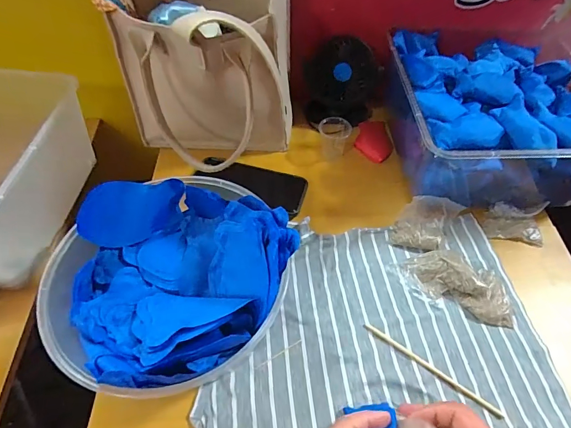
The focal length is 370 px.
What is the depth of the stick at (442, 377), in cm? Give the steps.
Endpoints: (363, 324), (504, 418)
Real span ≈ 18.8 cm
Span in the image = sqrt((504 - 363)^2 + (418 - 324)^2) = 169 px
Depth = focal length * real span / span in the image = 370 * 18.8 / 169 = 41.2 cm
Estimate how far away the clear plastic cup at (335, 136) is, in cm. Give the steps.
Endpoints: (334, 117), (334, 160)
Real span ≈ 6.9 cm
Span in the image = 160 - 117 = 43 px
Depth = focal length * real span / span in the image = 370 * 6.9 / 43 = 59.4 cm
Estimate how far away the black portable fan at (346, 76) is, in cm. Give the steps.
Endpoints: (352, 35), (352, 126)
Real span ≈ 15.0 cm
Span in the image = 126 - 35 = 91 px
Depth = focal length * real span / span in the image = 370 * 15.0 / 91 = 61.0 cm
